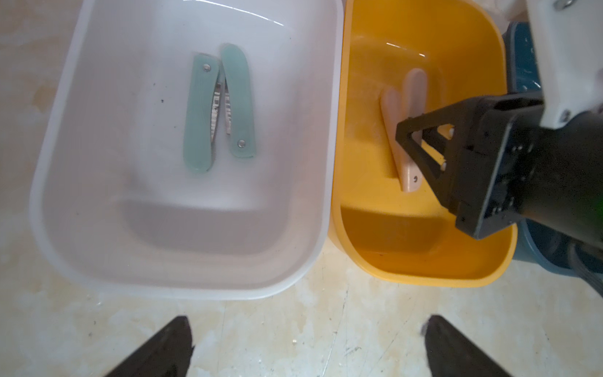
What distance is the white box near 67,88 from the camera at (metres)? 0.134 m
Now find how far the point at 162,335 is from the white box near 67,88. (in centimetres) 13.6 cm
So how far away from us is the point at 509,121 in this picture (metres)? 0.111 m
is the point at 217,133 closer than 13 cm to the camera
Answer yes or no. no
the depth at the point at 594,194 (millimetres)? 102 mm
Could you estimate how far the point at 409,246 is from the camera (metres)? 0.243 m
